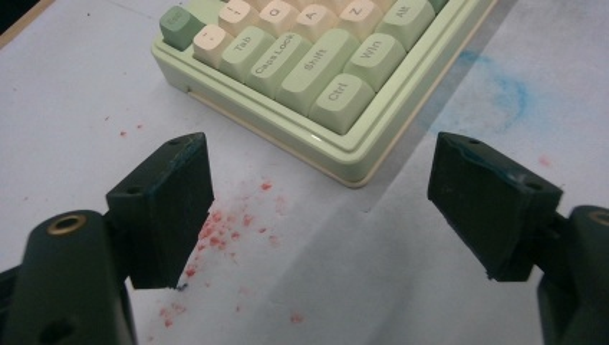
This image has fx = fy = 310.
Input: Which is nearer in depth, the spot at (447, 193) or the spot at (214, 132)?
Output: The spot at (447, 193)
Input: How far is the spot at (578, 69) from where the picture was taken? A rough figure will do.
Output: 126 millimeters
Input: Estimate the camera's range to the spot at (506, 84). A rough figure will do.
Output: 133 millimeters
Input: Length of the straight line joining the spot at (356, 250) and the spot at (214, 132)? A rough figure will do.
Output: 99 millimeters
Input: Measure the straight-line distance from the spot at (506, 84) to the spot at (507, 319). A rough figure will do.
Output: 94 millimeters
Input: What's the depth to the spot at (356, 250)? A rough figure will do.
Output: 120 millimeters
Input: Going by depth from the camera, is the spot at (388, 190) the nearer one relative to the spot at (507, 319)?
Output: No
